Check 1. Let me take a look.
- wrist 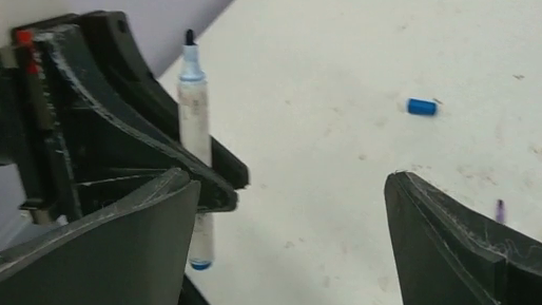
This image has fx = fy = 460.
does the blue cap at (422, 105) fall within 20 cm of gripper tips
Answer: No
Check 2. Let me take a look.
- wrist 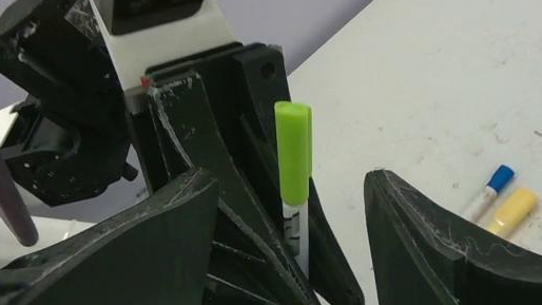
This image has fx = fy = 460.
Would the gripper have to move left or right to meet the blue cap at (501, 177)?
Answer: Looks like right.
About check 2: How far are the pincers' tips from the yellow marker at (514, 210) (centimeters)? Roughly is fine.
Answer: 39 cm in a straight line.
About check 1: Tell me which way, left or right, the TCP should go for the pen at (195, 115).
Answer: Should be left.
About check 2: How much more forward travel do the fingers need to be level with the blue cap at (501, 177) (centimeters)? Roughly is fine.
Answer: Approximately 19 cm.
